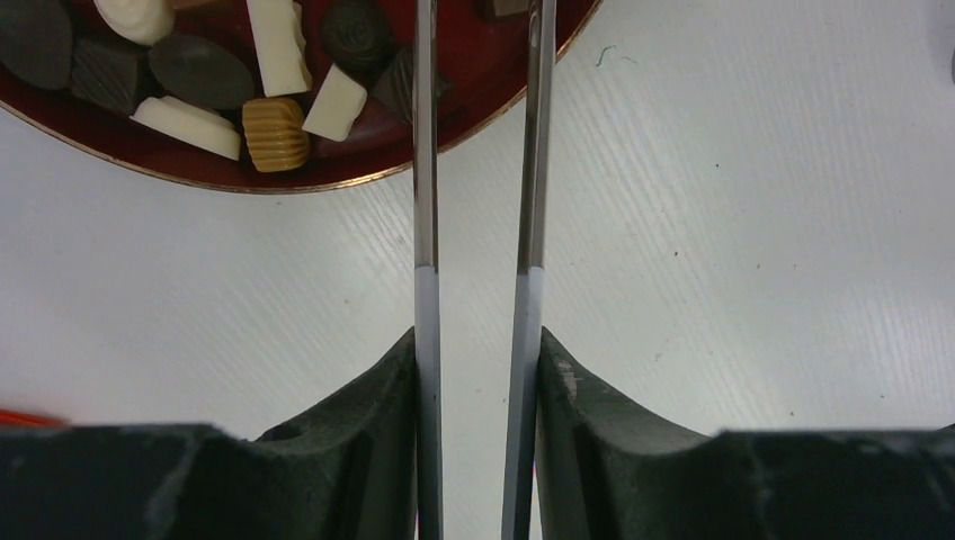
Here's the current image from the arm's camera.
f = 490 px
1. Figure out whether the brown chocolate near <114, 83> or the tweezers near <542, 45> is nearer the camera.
the tweezers
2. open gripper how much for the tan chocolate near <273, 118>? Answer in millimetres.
Around 21 mm, I'd say.
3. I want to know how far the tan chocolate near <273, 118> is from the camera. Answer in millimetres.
That's 186 mm.
